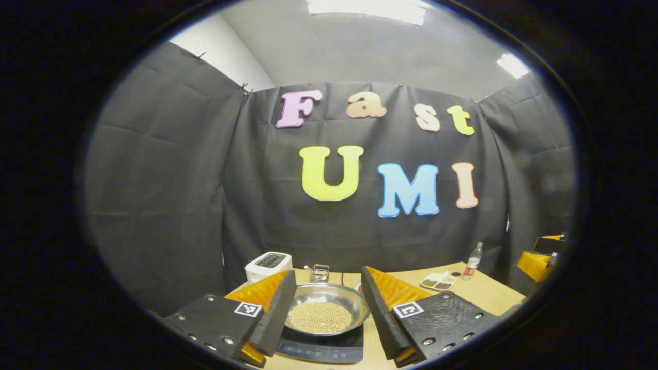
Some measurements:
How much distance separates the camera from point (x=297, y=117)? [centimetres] 97.2
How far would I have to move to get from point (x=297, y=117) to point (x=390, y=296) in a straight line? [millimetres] 1090
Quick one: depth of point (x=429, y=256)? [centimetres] 76.9
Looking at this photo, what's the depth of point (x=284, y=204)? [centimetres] 88.5
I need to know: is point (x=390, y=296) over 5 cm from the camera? Yes.
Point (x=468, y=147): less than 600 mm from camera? No.
